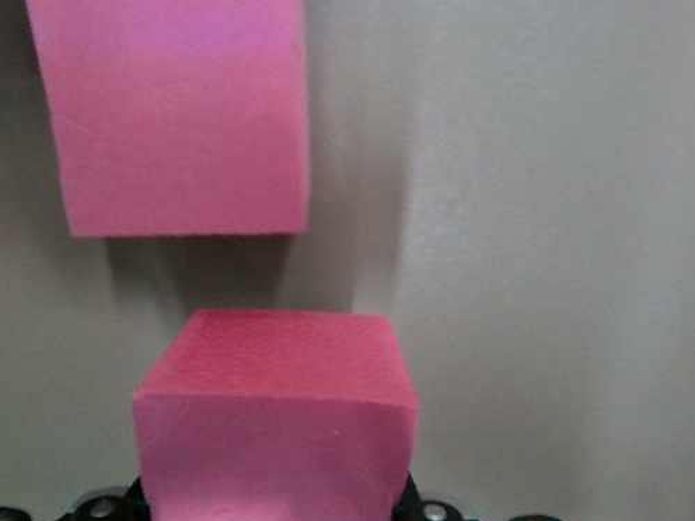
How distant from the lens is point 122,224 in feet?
0.421

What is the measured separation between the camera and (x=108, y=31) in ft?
0.376

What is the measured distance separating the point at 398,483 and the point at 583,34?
5.79 inches

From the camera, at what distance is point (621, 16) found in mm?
175

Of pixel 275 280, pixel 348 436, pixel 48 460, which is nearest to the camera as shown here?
pixel 348 436

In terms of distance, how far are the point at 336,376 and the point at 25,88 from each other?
141 mm

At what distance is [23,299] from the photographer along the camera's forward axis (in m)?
0.196

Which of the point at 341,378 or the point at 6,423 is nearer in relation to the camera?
the point at 341,378

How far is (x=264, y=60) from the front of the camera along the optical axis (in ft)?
0.388

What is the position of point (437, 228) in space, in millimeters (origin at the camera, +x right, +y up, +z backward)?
(31, 11, -194)

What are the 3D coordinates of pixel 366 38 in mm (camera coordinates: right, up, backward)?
(6, 70, -173)

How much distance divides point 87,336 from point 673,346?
0.735 ft

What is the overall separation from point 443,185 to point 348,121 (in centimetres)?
3.9

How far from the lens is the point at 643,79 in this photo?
18.1 cm

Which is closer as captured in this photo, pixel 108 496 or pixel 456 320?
pixel 108 496

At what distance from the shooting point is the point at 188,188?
12.6cm

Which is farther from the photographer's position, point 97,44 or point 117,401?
point 117,401

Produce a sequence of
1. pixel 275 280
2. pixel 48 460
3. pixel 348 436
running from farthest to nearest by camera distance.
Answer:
pixel 48 460 > pixel 275 280 > pixel 348 436

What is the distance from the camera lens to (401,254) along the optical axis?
196 mm

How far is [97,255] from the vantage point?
19.2 cm

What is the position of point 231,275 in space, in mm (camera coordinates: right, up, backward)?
(-42, -5, -196)

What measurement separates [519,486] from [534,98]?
0.515 ft

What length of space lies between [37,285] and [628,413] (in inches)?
9.26
